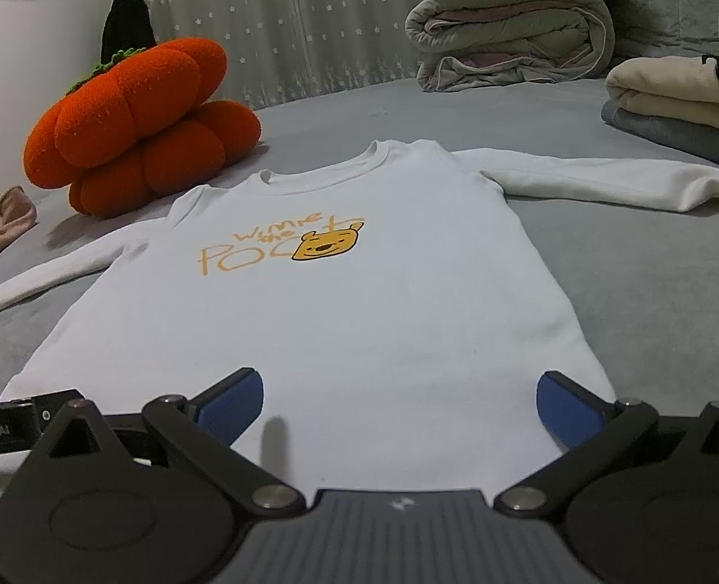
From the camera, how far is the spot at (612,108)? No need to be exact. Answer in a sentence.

Along the camera's viewing axis, the spot at (612,108) is 37 cm out.

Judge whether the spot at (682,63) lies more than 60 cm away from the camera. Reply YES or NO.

NO

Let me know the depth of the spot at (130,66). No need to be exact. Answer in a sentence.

The distance between the lens and the spot at (130,66) is 39 cm.

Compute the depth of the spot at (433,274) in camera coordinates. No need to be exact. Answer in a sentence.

The spot at (433,274) is at a depth of 19 cm.

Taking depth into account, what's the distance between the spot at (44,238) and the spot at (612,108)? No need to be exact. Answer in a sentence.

The segment joining the spot at (44,238) and the spot at (612,108) has a length of 83 cm.

